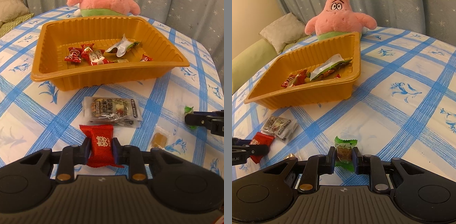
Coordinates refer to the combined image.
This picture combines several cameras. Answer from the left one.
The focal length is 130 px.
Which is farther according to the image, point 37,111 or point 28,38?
point 28,38

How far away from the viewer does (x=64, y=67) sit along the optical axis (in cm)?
24.0

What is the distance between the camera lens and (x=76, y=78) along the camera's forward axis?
0.181 meters

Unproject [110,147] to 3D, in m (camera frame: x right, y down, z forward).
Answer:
(-0.001, 0.039, 0.140)

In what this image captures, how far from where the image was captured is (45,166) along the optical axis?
0.069 meters

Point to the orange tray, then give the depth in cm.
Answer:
(108, 77), 20.8 cm

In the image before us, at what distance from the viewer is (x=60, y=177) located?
0.058 metres

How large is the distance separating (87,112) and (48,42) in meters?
0.178

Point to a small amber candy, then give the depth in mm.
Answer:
(159, 139), 178 mm

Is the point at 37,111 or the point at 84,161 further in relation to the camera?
the point at 37,111

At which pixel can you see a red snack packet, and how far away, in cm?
(100, 134), 14.9 cm

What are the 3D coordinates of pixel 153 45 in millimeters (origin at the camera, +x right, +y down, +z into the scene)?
(105, -162, 273)

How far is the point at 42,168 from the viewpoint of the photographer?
0.213 ft

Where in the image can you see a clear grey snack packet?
[112, 110]

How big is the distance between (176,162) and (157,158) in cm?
1.5

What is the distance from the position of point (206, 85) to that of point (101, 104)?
0.305 metres

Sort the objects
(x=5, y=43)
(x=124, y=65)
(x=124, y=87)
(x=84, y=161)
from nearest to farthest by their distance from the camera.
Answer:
(x=84, y=161) < (x=124, y=65) < (x=124, y=87) < (x=5, y=43)

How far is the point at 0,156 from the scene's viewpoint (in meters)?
0.133

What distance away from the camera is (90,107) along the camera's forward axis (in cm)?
18.0

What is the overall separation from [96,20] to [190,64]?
0.984 ft

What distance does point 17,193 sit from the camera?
0.123 ft
